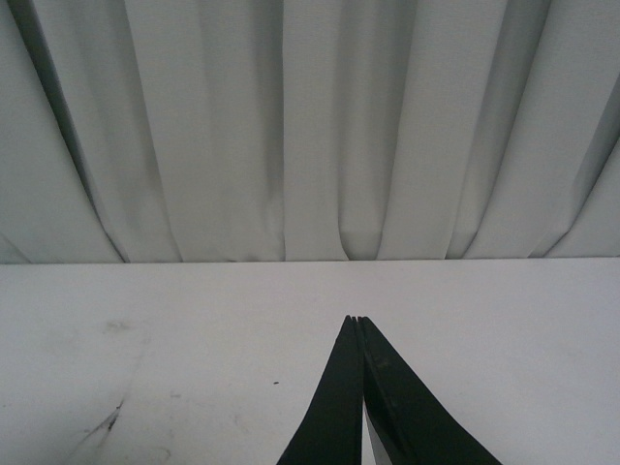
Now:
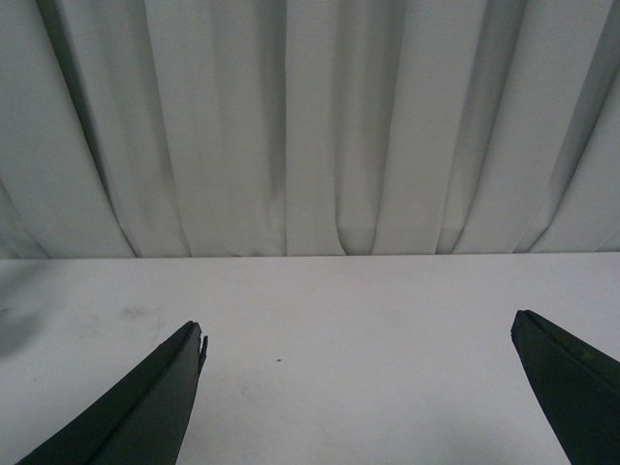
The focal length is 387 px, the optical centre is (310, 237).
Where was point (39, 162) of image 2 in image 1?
[11, 161]
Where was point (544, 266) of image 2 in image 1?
[563, 273]
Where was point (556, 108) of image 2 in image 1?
[586, 102]
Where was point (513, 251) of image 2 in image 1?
[529, 256]
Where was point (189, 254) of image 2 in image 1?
[180, 259]
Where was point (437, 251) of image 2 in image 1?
[447, 256]
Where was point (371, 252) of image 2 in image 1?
[376, 257]
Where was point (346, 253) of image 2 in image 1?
[349, 258]
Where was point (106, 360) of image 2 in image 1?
[84, 383]
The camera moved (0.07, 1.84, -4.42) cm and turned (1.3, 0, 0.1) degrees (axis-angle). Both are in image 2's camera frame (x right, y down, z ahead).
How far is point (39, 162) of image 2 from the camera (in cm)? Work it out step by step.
In image 1: (11, 161)
Lens distortion: small
With the camera's turn undone = (11, 161) rotated by (-1.3, 0, -0.1) degrees = (12, 171)
Disparity in x = 12 - 39 = -27 px
Pixels from centre = 12 - 310 = -298 px
Depth = (focal length × move right - pixels from centre × move ahead) / disparity = (387 × 0.07 - (-298) × (-4.42)) / (-27) = (27.09 - 1317.16) / (-27) = -1290.07 / (-27) = 47.8 cm
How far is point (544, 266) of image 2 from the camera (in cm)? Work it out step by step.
In image 1: (563, 273)
Lens distortion: small
With the camera's turn undone = (563, 273) rotated by (-1.3, 0, -0.1) degrees = (564, 281)
Disparity in x = 564 - 544 = 20 px
Pixels from centre = 564 - 310 = 254 px
Depth = (focal length × move right - pixels from centre × move ahead) / disparity = (387 × 0.07 - 254 × (-4.42)) / 20 = (27.09 - (-1122.68)) / 20 = 1149.77 / 20 = 57.5 cm
